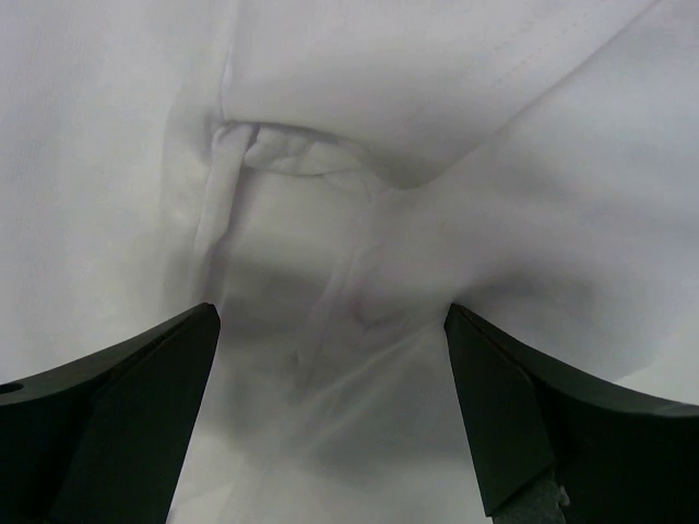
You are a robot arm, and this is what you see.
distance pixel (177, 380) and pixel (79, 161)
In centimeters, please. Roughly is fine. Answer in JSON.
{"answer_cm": 9}
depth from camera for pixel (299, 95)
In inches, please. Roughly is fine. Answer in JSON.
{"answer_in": 5}
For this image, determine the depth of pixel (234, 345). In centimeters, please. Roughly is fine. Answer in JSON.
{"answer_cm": 16}
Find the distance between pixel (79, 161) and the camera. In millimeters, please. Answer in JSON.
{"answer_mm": 148}
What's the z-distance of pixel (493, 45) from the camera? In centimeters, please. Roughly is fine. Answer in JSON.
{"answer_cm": 12}
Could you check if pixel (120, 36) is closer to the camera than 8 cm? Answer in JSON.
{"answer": false}
